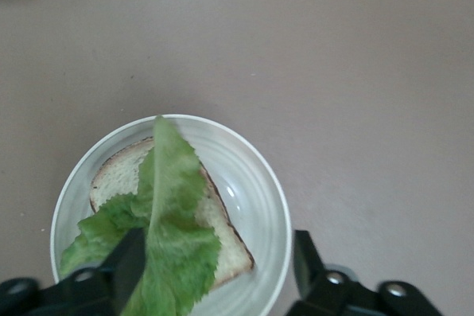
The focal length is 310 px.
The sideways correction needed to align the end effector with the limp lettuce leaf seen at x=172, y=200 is 43 mm to the left.
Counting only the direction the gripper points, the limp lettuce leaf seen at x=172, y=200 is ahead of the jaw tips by 79 mm.
